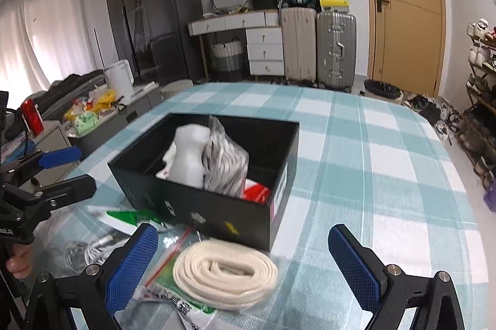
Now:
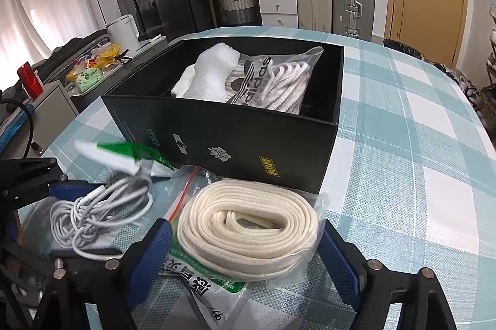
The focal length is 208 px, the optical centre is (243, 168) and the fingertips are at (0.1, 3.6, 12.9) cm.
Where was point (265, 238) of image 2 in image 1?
[240, 281]
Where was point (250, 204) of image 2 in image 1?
[228, 258]
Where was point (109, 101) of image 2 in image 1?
[113, 169]
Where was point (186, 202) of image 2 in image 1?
[180, 251]
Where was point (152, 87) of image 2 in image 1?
[147, 154]
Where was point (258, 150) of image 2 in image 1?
[224, 218]
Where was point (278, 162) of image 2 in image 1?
[237, 227]
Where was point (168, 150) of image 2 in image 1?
[161, 210]
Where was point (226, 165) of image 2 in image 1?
[203, 225]
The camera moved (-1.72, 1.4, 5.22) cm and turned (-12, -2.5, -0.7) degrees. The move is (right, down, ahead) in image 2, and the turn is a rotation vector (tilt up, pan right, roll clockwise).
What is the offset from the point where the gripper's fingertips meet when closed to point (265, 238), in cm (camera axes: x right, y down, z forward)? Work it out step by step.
In image 1: (240, 281)
Lens distortion: too large to triangulate
Depth ≈ 9.9 cm
Right of the camera ≈ 1.1 cm
Down from the camera ≈ 3.5 cm
From the fingertips = (right, down, depth) - fingertips = (1.1, 3.5, 9.9) - (0.1, 3.6, 12.9) = (1.0, -0.1, -3.0) cm
Between the fingers? maybe
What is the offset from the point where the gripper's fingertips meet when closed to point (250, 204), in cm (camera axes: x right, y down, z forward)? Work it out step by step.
In image 1: (228, 258)
Lens distortion: too large to triangulate
Depth ≈ 11.3 cm
Right of the camera = (x - centre x) * depth / focal length = (250 - 243) * 11.3 / 208 = 0.4 cm
Down from the camera = (y - centre y) * depth / focal length = (204 - 168) * 11.3 / 208 = 2.0 cm
From the fingertips = (right, down, depth) - fingertips = (0.4, 2.0, 11.3) - (0.1, 3.6, 12.9) = (0.3, -1.6, -1.6) cm
Between the fingers? no
